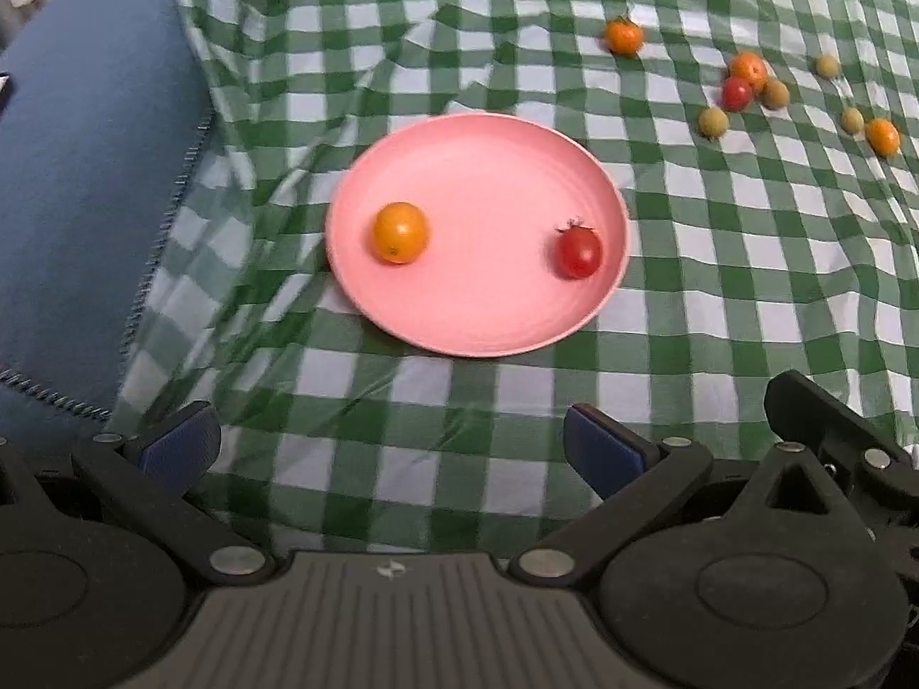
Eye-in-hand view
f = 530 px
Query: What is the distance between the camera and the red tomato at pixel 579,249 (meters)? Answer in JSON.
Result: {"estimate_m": 0.316}
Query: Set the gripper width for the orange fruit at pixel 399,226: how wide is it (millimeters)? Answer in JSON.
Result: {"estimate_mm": 35}
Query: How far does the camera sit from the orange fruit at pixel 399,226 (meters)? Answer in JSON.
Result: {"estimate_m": 0.328}
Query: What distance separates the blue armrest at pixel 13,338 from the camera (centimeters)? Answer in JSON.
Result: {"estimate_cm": 21.6}
